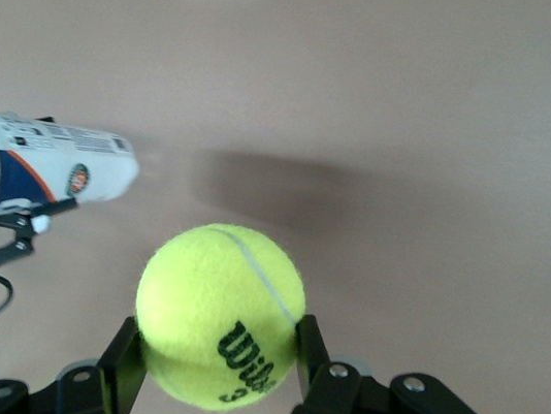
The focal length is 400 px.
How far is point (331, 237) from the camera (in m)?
0.448
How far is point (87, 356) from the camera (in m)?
0.658
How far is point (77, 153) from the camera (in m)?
0.327
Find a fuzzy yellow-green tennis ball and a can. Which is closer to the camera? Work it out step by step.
Fuzzy yellow-green tennis ball: pixel (220, 304), depth ≈ 12.2 cm
Can: pixel (21, 164), depth ≈ 25.9 cm
Depths: 12.2 < 25.9
Closer to the camera: fuzzy yellow-green tennis ball
